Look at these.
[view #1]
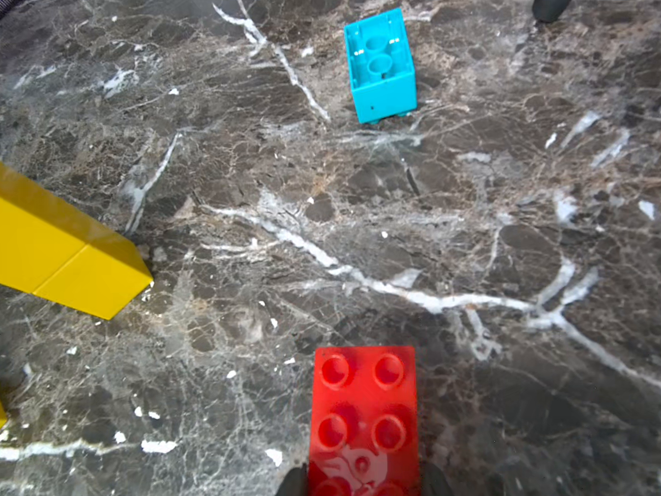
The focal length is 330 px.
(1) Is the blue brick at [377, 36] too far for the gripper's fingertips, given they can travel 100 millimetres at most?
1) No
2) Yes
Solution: 2
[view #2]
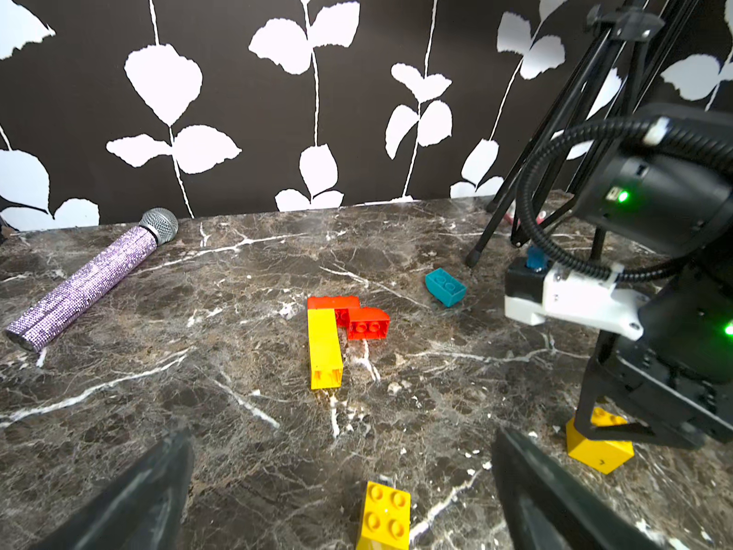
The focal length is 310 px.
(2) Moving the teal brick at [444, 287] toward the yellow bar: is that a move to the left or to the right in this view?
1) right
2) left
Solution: 2
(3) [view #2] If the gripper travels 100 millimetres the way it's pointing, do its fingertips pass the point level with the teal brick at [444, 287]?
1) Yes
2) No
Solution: 2
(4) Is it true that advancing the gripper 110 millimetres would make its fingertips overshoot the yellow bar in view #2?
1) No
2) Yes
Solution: 1
